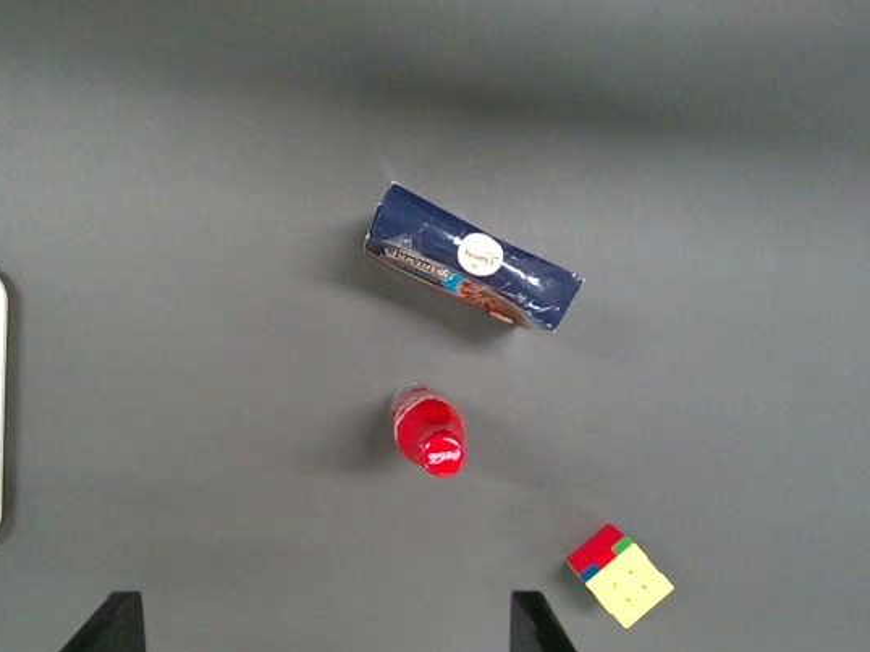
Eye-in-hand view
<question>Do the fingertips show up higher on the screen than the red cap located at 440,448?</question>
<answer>No.</answer>
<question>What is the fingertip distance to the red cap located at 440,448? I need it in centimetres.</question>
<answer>24.5 cm, roughly.</answer>
